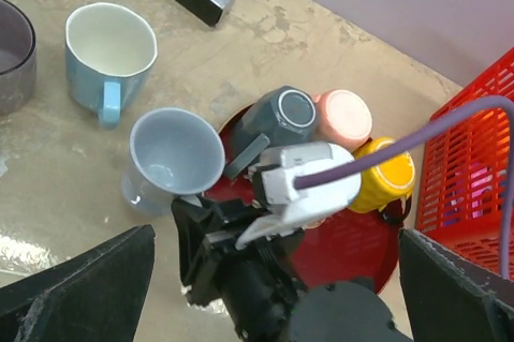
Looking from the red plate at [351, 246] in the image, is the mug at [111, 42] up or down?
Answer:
up
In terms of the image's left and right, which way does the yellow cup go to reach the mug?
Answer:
left
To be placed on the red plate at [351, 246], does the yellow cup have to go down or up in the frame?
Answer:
down
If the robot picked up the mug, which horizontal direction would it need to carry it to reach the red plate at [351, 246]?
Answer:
right
